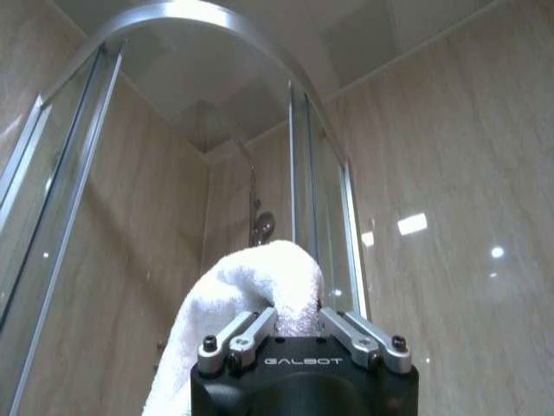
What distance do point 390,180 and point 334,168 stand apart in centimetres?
22.5

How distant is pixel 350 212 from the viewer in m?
1.14

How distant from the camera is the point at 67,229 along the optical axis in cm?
58.5

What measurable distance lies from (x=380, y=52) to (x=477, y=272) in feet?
2.64

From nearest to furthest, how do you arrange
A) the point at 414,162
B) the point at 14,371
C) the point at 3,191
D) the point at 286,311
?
the point at 286,311 < the point at 14,371 < the point at 3,191 < the point at 414,162

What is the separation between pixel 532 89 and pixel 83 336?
168.1cm

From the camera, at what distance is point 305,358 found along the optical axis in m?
0.13

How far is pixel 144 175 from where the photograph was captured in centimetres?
134.5

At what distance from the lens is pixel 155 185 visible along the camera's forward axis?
1385mm

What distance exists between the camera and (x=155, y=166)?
55.47 inches

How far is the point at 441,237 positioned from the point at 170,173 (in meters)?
1.26

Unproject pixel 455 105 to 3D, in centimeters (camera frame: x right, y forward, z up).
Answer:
(67.8, 108.6, 29.7)

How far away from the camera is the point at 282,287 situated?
0.618 feet

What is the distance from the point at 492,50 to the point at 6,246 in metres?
1.71

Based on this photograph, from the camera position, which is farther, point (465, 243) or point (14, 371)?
point (465, 243)

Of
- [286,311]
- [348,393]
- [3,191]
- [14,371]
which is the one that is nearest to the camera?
[348,393]

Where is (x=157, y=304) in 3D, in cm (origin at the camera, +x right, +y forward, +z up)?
(-54.7, 125.3, -32.3)

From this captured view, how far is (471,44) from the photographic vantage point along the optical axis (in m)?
1.13

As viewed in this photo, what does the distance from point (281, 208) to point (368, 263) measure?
469mm

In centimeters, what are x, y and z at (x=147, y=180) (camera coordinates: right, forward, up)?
(-63.8, 135.2, 9.9)

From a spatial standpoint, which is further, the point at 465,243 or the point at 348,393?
the point at 465,243

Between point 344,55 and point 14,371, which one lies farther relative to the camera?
point 344,55

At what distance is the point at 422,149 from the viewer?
3.599 feet
